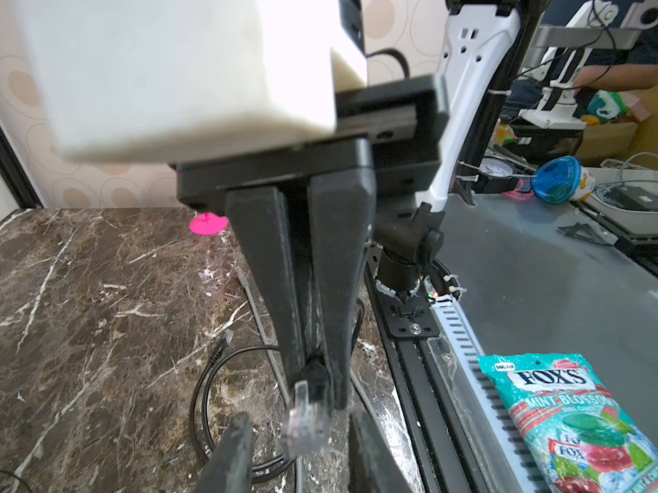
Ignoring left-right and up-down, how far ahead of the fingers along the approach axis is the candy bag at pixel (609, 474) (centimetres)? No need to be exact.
About 9 cm.
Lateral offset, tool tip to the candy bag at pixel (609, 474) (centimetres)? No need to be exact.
28 cm right.
